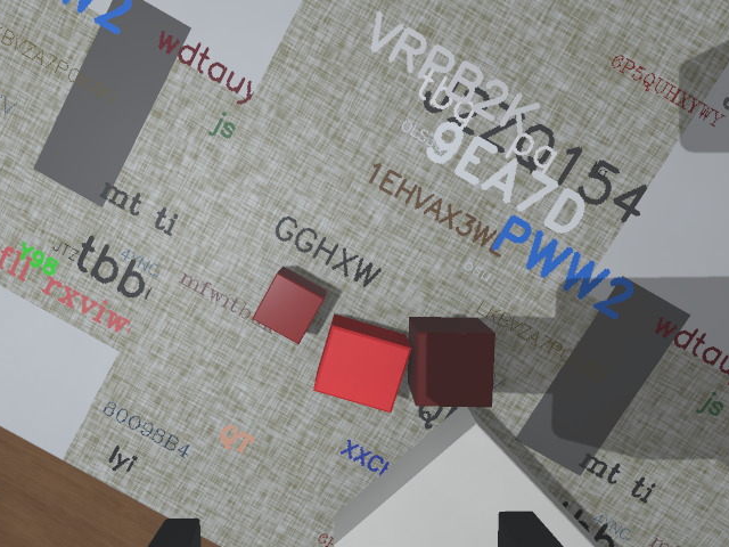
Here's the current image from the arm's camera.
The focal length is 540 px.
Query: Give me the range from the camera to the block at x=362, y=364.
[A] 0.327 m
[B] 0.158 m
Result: A
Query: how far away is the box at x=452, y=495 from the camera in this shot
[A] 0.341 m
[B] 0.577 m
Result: A
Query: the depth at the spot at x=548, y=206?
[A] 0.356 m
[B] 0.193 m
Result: A
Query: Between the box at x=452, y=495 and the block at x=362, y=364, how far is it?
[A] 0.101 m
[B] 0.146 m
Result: A
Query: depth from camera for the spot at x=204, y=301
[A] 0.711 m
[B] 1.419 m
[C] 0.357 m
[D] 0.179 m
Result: C
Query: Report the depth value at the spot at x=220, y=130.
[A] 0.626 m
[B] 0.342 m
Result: B
